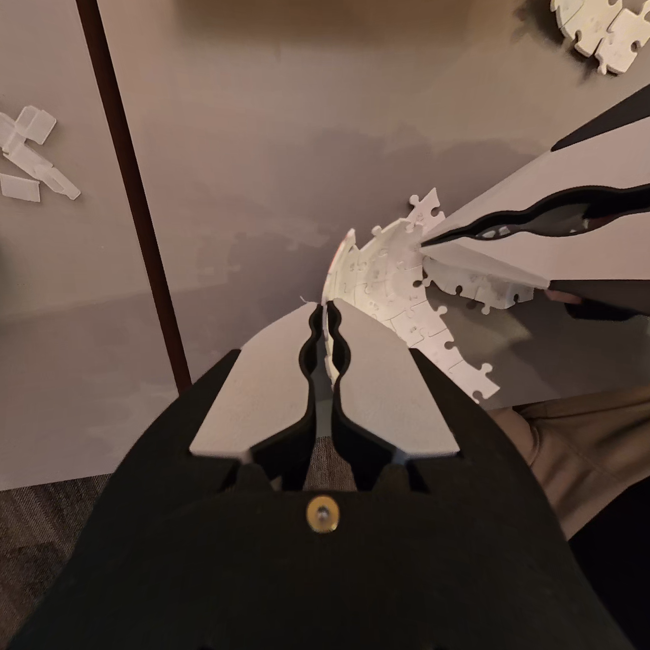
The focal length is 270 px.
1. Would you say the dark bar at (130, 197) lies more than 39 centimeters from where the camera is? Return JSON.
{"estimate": false}
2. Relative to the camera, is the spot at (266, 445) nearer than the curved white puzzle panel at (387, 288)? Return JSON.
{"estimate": true}
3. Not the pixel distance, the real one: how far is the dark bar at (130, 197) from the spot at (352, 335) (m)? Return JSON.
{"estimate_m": 0.157}
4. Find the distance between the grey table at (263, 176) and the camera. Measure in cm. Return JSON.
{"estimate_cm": 15.6}
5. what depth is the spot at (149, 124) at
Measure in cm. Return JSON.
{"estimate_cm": 14.1}
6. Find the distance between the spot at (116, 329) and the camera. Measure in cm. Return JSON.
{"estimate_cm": 17.7}
